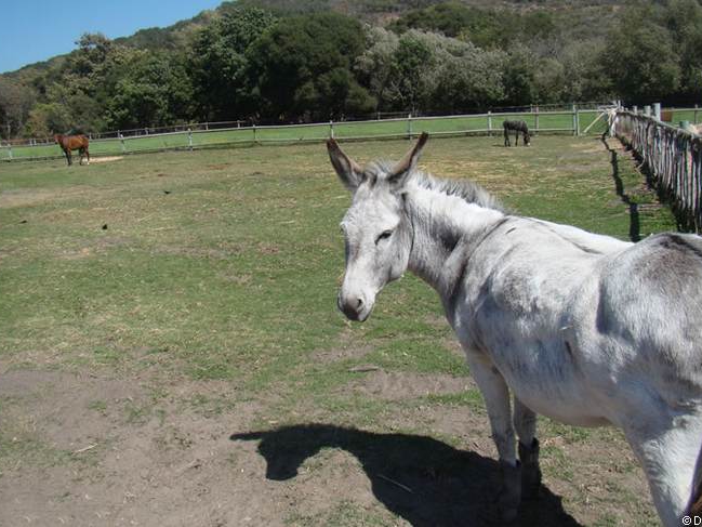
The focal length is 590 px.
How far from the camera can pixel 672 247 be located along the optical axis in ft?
7.68

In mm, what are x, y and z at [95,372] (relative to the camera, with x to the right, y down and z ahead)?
(-2545, 1090, 5982)

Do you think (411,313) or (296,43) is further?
(296,43)

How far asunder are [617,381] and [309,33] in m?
63.6

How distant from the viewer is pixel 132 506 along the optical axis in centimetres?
386

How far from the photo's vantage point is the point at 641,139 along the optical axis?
17801 millimetres

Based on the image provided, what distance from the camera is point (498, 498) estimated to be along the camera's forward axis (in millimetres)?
3561

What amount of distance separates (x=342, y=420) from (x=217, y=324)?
285 centimetres

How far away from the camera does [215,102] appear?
61.6 meters

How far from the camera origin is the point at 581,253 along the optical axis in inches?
108

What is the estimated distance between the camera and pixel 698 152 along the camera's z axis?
8650 mm

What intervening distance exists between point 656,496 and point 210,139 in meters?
41.8

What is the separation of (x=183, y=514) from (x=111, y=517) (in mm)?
457

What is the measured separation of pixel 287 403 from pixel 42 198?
16821 mm

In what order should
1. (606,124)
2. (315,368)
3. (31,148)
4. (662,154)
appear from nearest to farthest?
(315,368) < (662,154) < (606,124) < (31,148)

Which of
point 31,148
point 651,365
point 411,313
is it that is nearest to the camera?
point 651,365

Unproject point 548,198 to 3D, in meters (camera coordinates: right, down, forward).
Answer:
(4.36, -1.43, 12.96)

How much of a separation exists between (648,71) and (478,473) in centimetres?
5192

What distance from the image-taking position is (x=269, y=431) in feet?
15.2

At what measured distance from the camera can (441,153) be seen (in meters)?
25.1

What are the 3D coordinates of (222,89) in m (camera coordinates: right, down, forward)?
(-13.19, -17.87, 61.23)

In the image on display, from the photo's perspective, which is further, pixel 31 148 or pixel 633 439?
pixel 31 148

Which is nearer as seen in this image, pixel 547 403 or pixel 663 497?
pixel 663 497
